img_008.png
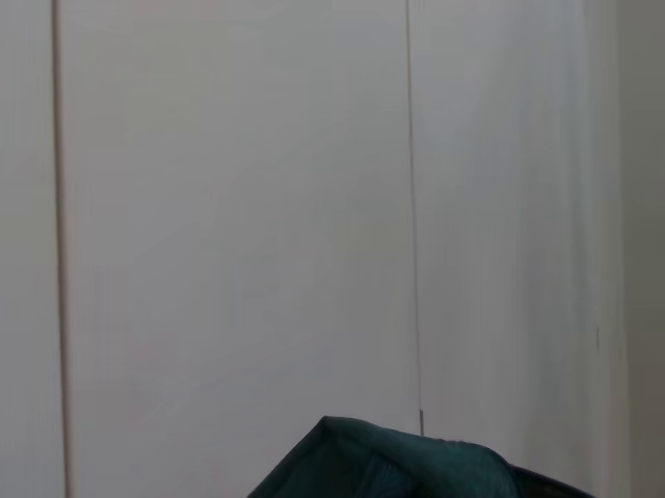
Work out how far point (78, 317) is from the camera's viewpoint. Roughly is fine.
31 cm.
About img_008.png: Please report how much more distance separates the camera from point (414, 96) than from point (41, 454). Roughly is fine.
32 cm.
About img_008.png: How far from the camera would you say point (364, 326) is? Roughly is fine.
53 cm.
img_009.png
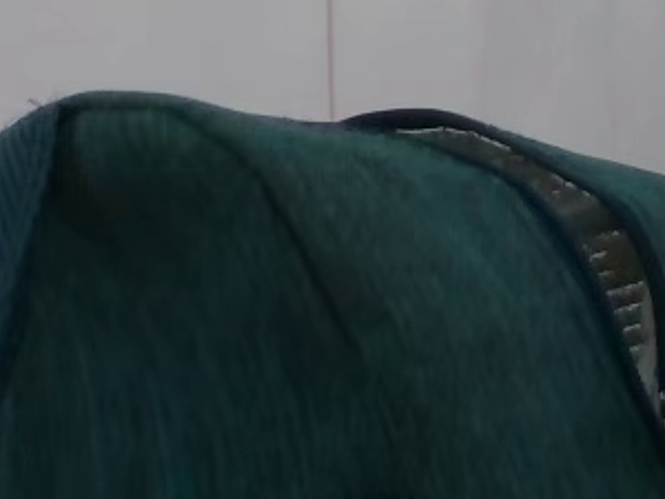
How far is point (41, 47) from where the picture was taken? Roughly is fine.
52 cm.
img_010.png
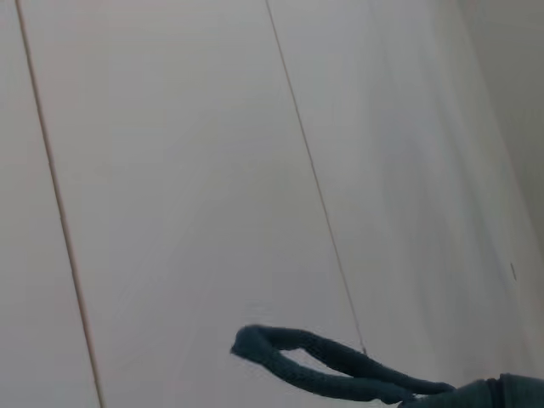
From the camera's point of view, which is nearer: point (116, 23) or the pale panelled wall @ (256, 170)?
Point (116, 23).
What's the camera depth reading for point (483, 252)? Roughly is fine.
113 cm.
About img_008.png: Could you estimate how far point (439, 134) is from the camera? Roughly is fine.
66 cm.
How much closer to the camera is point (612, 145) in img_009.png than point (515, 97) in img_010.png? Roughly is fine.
58 cm.
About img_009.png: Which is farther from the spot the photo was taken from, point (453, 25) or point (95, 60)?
Point (453, 25).
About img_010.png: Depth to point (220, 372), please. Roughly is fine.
48 cm.
